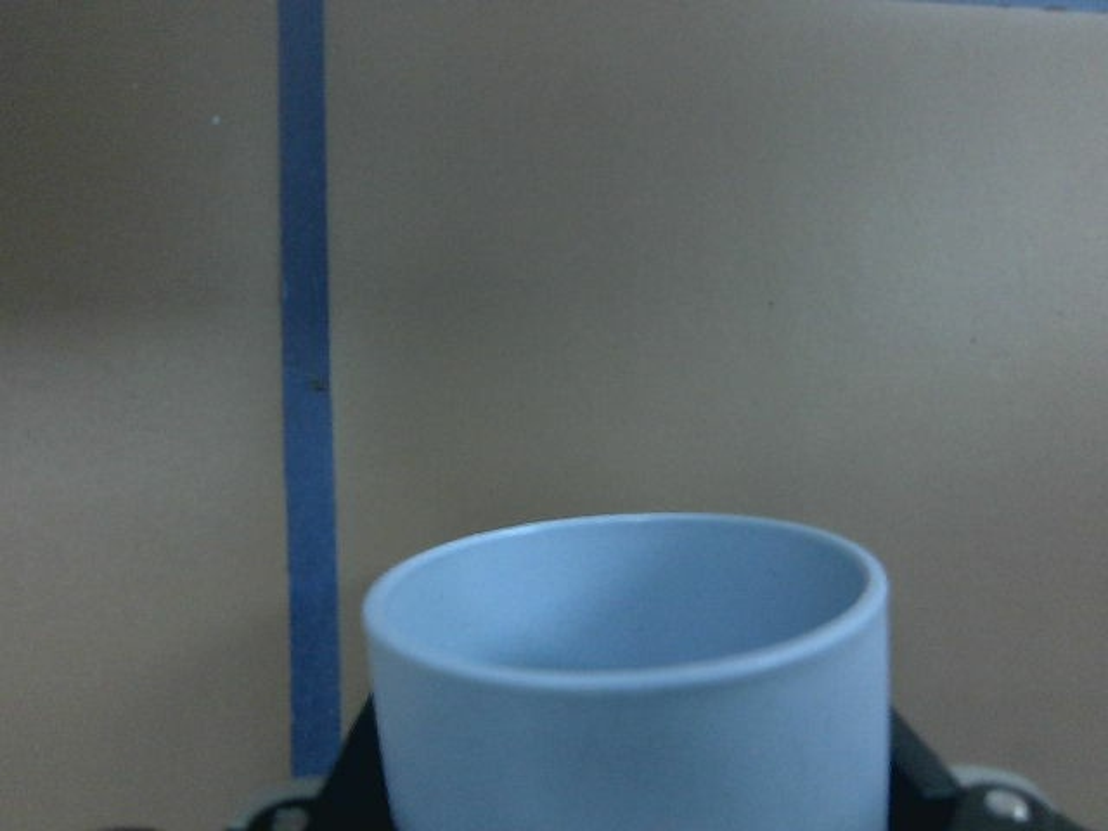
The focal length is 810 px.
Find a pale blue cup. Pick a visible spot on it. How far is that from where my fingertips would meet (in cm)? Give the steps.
Where the fingertips would meet: at (616, 705), depth ≈ 16.0 cm
Pale blue cup: at (641, 658), depth ≈ 15.4 cm
Ahead = object depth − fingertip depth = 15.4 − 16.0 = -0.6 cm
Right of the fingertips ≈ 0.4 cm
Down from the fingertips ≈ -1.1 cm
Distance = √(ahead² + right² + down²) = √((-0.6)² + 0.4² + (-1.1)²) = 1.3 cm
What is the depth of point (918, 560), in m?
0.19
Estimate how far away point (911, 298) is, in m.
0.19
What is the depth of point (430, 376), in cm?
17.4
